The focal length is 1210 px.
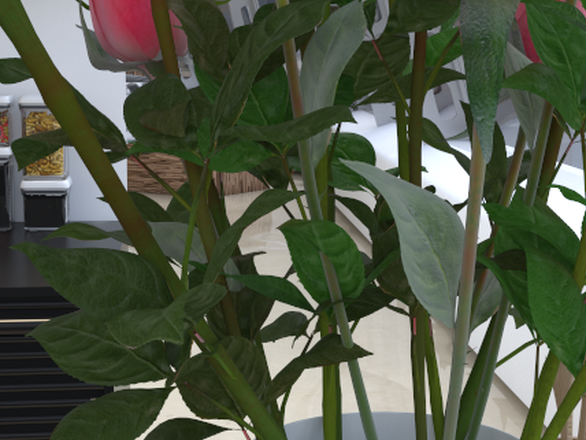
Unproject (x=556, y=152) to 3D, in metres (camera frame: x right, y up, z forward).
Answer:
(0.12, 0.03, 0.55)

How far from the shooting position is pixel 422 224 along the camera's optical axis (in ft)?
1.20

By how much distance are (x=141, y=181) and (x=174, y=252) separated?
9961 millimetres

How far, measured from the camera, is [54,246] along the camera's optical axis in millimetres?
2650

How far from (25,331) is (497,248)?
6.07ft

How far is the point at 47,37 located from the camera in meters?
2.95

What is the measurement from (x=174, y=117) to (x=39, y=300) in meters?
1.90

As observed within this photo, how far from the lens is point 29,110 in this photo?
2.81 m

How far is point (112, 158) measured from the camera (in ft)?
1.58

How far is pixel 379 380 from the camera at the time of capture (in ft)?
15.4

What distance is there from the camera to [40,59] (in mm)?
332

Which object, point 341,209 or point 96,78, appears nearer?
point 96,78

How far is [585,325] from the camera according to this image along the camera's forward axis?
1.42 feet

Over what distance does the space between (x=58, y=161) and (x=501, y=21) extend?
2.60 m

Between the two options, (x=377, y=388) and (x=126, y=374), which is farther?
(x=377, y=388)

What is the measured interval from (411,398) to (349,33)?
4.13m

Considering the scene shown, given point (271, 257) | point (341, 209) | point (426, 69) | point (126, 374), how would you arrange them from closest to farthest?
point (126, 374) → point (426, 69) → point (271, 257) → point (341, 209)

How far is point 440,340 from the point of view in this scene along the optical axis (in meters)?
5.31

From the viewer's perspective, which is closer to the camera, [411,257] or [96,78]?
[411,257]

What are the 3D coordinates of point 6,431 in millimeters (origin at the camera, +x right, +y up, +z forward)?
(-529, -389, 2264)

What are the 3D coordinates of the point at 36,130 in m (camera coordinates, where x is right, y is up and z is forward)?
(-0.59, 0.21, 2.82)

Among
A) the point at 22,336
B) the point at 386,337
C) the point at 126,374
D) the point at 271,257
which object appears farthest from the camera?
the point at 271,257

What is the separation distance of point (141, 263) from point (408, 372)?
4.51 m
